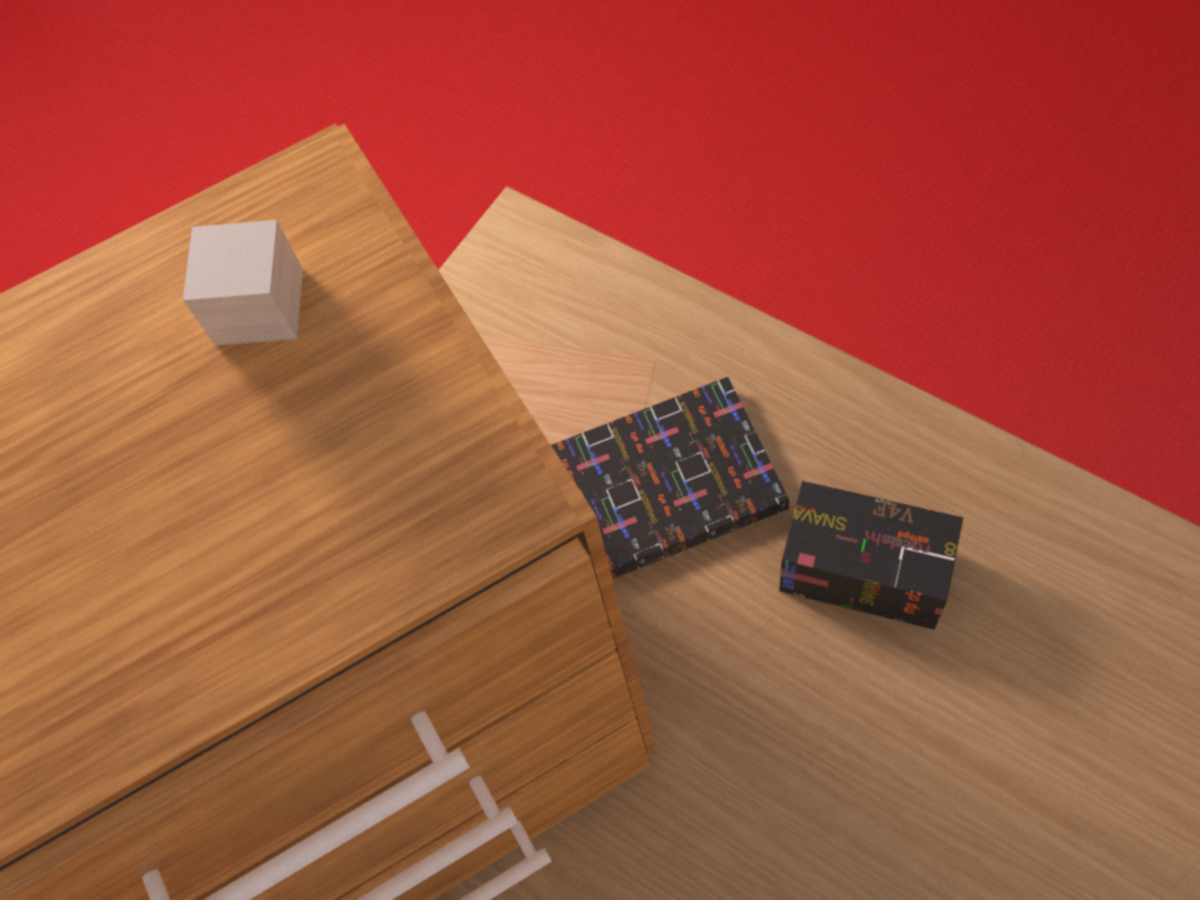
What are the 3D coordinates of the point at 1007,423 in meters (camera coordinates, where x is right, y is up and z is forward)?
(0.559, 0.036, 1.765)

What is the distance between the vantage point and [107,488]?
24.28 inches

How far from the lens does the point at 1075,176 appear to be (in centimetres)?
193.1

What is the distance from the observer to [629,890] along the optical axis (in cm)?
95.3

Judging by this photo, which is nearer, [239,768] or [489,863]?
[239,768]

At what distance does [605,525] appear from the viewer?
1.061 meters

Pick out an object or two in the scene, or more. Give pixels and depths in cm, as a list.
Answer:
- box [870,554]: 97.5 cm
- book [673,476]: 107.5 cm

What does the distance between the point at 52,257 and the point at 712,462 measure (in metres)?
1.412

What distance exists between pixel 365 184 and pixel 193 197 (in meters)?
0.094

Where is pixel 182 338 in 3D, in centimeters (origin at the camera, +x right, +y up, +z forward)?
(-21.1, 5.6, 65.0)

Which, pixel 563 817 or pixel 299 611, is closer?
pixel 299 611

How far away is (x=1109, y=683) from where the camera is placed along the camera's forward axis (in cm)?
98.5

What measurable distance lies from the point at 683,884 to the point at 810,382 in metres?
0.435

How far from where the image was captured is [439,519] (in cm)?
59.2

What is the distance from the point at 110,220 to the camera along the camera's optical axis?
207.6cm

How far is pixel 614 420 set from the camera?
43.43 inches

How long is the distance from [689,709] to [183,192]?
1.451 m

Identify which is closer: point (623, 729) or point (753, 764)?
point (623, 729)
